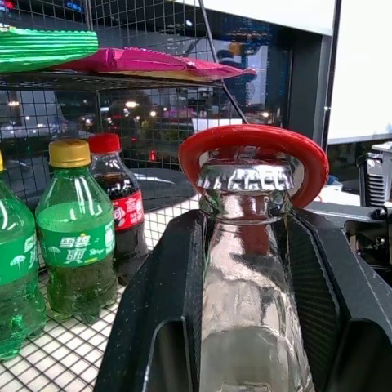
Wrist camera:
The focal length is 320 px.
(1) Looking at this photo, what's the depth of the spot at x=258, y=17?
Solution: Looks like 998 mm.
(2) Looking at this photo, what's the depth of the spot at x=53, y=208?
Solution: Looks like 264 mm.
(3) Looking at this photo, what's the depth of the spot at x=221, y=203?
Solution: Looks like 94 mm.
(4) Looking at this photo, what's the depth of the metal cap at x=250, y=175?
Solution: Looks like 89 mm.
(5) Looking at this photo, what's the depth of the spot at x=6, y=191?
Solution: Looks like 254 mm.
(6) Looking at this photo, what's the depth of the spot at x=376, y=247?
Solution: Looks like 158 mm.
